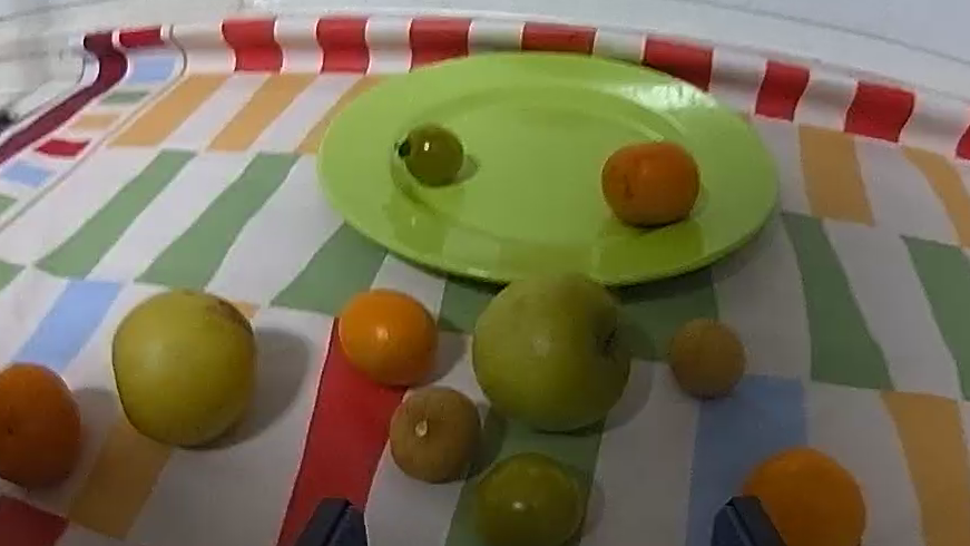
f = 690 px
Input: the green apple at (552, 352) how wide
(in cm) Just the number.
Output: 4.8
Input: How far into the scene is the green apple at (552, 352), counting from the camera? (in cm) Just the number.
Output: 19.3
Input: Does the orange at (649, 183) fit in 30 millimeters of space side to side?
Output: nope
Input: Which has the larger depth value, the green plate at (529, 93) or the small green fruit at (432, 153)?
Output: green plate
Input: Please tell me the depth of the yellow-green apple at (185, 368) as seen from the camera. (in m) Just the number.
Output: 0.181
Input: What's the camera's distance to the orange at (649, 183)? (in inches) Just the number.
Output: 10.6
